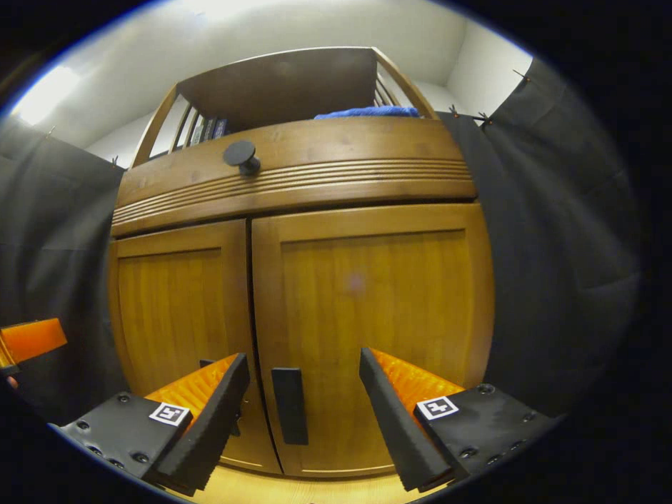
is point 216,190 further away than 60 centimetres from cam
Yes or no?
No

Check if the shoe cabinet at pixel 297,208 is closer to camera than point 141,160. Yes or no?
Yes

